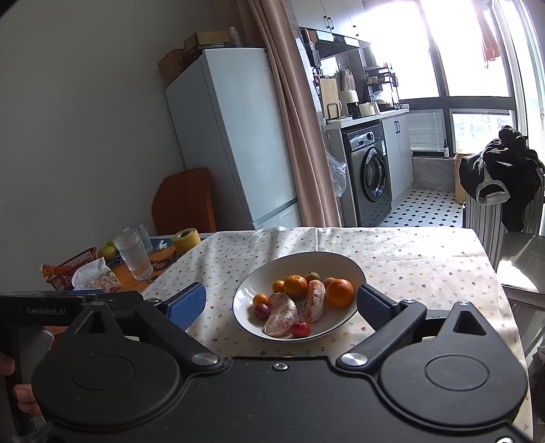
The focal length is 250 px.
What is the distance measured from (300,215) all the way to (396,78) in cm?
198.7

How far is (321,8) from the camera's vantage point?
1.475 m

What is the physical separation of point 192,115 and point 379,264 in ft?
3.791

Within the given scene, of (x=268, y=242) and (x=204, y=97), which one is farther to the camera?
(x=204, y=97)

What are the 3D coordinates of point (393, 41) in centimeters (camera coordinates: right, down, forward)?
(120.8, -195.0, 198.7)

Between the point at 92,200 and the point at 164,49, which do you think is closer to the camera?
the point at 92,200

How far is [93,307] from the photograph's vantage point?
74mm

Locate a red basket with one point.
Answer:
(76, 264)

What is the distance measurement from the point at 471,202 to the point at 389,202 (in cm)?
111.7

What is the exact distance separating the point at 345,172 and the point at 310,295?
135.6 cm

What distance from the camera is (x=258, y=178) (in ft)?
3.923

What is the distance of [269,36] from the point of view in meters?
1.088

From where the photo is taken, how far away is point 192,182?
1.263 metres

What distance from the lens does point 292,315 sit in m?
0.339

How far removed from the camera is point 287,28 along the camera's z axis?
3.587 ft

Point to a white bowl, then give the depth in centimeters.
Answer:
(340, 260), 41.4 centimeters

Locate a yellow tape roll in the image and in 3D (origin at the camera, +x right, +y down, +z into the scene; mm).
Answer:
[185, 238], at (-258, 39, 667)

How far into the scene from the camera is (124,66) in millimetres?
1058

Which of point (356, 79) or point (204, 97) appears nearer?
point (204, 97)

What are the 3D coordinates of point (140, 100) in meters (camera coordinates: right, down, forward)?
(-0.806, -0.719, 1.181)
